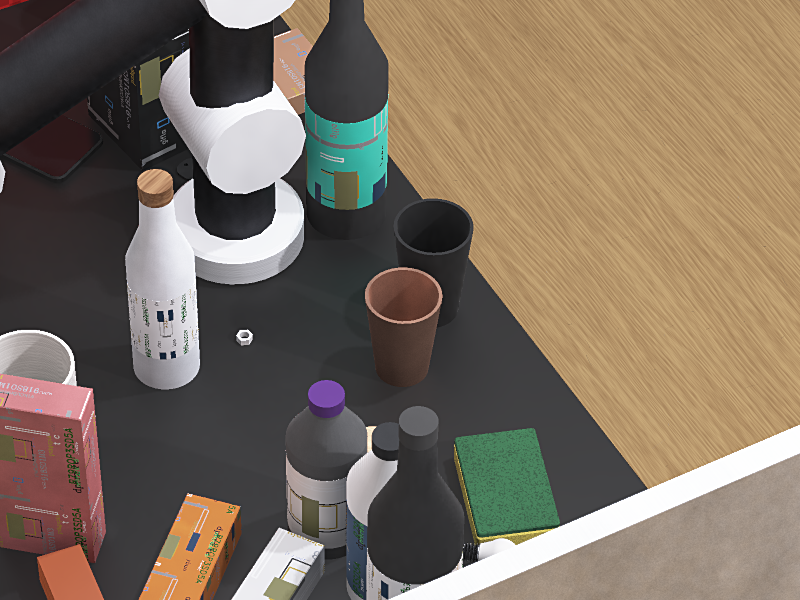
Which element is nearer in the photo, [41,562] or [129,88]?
[41,562]

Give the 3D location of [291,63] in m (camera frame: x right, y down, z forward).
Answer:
(-0.107, -0.233, 2.911)

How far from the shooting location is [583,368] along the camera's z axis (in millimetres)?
3924

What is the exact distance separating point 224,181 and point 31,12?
0.46 m

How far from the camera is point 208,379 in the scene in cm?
265.9

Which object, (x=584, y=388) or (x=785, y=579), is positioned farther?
(x=584, y=388)

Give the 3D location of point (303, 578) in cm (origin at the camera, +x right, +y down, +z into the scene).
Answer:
(-8.0, 23.2, 246.0)

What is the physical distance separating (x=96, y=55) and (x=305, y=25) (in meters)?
1.86

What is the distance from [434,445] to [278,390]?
17.10 inches

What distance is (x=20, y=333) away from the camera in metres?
2.58

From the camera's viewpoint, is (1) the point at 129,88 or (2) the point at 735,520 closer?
(2) the point at 735,520

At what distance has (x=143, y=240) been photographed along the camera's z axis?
2.54 meters

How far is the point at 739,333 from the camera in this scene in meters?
3.97

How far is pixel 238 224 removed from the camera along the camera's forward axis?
271.7 centimetres

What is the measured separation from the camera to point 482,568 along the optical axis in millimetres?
1862

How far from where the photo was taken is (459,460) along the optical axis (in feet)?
8.41

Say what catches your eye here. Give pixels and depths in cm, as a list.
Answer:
- sponge [505,486]: 254.4 cm

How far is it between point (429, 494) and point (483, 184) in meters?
1.92
